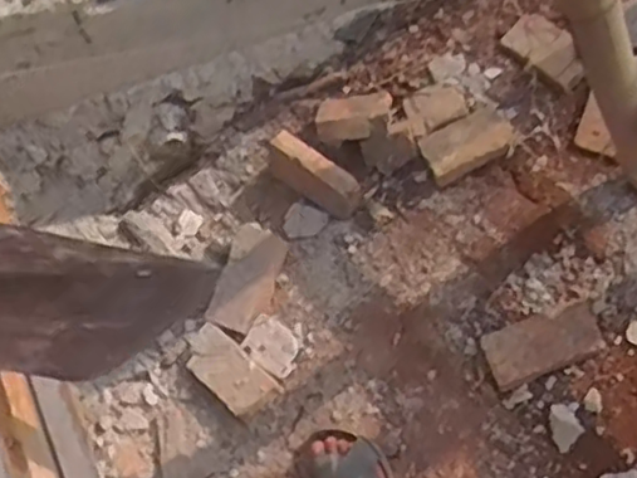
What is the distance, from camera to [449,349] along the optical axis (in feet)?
4.167

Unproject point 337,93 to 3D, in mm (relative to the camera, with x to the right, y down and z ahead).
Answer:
(33, -254, 1420)

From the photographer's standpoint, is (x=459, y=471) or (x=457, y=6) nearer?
(x=459, y=471)

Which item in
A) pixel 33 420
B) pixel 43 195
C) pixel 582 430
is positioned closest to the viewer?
pixel 33 420

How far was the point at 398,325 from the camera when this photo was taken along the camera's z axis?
1.281m

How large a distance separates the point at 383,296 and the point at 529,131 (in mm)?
368

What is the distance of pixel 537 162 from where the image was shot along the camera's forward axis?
1.296m

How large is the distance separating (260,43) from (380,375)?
1.886ft

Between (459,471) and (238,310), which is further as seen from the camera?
(238,310)

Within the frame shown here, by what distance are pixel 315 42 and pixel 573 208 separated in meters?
0.518

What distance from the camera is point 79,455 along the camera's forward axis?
3.328ft

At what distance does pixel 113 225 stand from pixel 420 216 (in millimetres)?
535

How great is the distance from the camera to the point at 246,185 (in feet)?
4.686

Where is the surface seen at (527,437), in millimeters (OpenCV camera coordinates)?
(305, 290, 1180)

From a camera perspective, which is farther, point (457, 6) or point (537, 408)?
point (457, 6)

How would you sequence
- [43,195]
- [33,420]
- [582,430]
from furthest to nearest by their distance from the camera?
[43,195], [582,430], [33,420]

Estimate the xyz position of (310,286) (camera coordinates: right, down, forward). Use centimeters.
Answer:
(-1.2, 7.6, 131.3)

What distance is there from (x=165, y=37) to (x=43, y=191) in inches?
12.77

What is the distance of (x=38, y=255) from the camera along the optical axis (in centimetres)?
11.6

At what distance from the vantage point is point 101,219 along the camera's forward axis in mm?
1440

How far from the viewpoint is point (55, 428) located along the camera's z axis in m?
1.009

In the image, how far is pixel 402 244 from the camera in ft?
4.238

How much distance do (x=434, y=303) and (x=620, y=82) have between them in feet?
1.551
